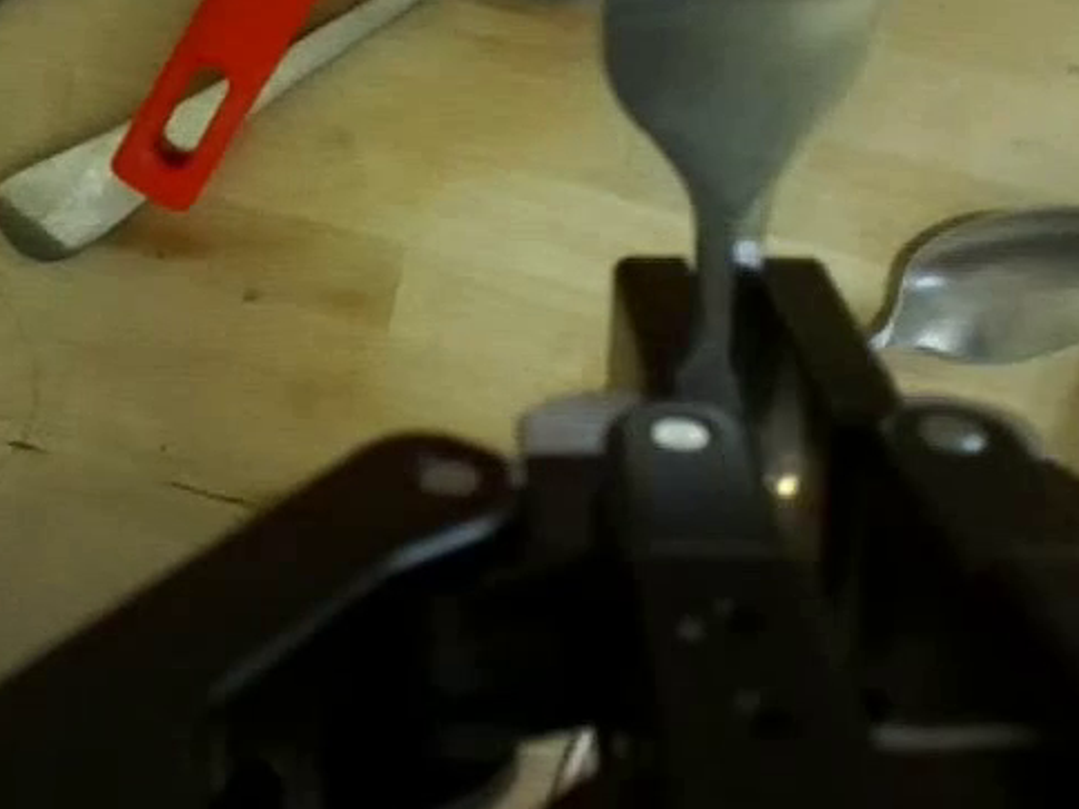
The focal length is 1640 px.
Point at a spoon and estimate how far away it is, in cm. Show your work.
Location: (1022, 279)
Endpoints: (1016, 212), (1016, 362)
Size in pixels = 362 − 212 = 150 px
True size ≈ 3.3 cm
Distance = focal length × true size / size in pixels = 1640 × 3.3 / 150 = 36.1 cm
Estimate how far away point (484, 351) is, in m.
0.38
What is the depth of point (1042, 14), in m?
0.33
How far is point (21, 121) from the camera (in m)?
0.37
